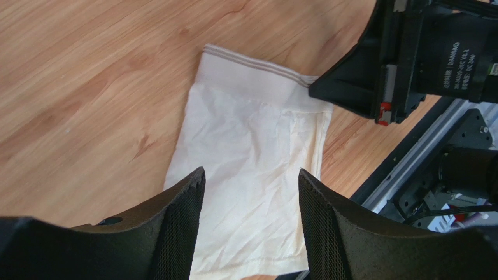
Prompt: Determine the distance from point (387, 159) to the black motor housing at (455, 58). I need it in inches.
Response: 7.5

Prompt: Straight-line distance, point (433, 178) to point (286, 47)? I need it in inches.
Response: 10.8

Prompt: Depth estimate for the black motor housing at (455, 58), please. I need it in inches.
Response: 6.3

Prompt: Which is further into the scene, point (169, 262) or point (286, 47)?
Response: point (286, 47)

Prompt: Does the camera see point (427, 194) from a shorter distance than point (187, 223)? Return a boolean.
Response: false

